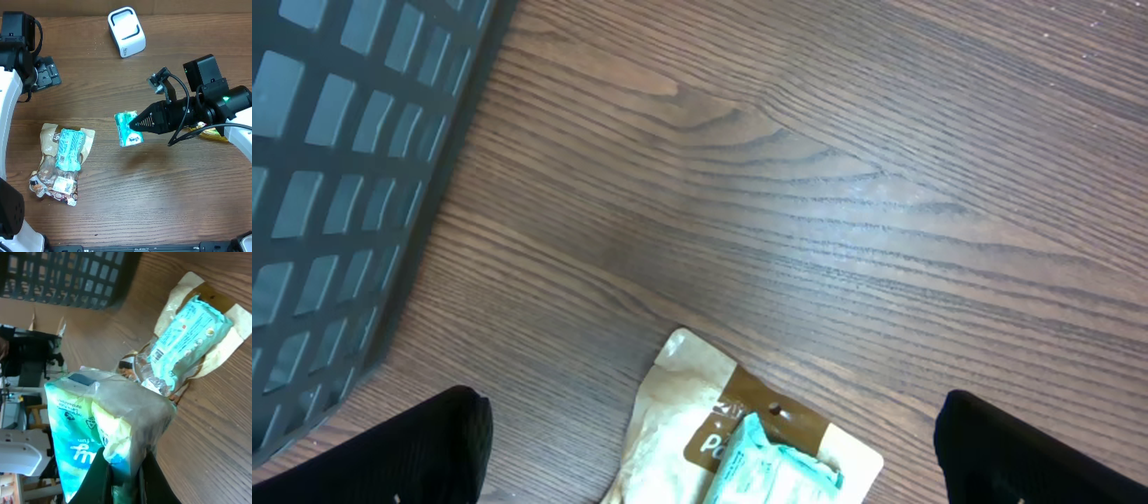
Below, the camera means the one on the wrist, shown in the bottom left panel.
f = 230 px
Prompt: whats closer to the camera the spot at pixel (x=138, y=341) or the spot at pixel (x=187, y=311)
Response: Pretty sure it's the spot at pixel (x=187, y=311).

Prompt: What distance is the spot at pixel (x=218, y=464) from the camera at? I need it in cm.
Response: Estimated at 29.3 cm.

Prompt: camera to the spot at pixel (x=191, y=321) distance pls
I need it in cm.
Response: Roughly 30.4 cm.

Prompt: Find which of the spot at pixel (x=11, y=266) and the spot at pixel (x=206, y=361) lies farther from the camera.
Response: the spot at pixel (x=11, y=266)

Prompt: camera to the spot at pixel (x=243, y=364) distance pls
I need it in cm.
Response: The spot at pixel (x=243, y=364) sits about 27.6 cm away.

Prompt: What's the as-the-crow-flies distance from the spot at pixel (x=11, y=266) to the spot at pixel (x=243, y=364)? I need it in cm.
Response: roughly 37.4 cm

